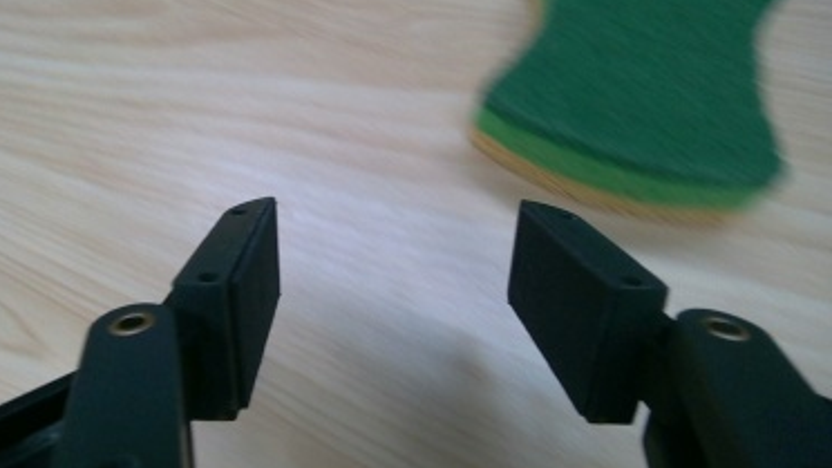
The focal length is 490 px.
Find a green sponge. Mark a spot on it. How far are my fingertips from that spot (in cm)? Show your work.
Where the fingertips would meet: pixel (395, 247), depth ≈ 11.2 cm
Green sponge: pixel (622, 106), depth ≈ 13.0 cm
Ahead = object depth - fingertip depth = 13.0 - 11.2 = 1.8 cm
Right of the fingertips ≈ 6.2 cm
Down from the fingertips ≈ -3.7 cm
Total distance = √(ahead² + right² + down²) = √(1.8² + 6.2² + (-3.7)²) = 7.4 cm
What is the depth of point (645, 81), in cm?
13.3
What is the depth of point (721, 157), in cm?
12.1
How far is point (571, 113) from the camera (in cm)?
12.9
